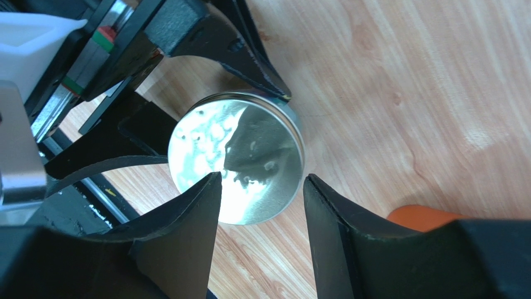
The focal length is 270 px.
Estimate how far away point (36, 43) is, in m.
0.081
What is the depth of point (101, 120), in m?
0.167
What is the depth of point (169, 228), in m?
0.075
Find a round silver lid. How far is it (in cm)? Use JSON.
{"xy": [237, 138], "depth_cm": 15.2}
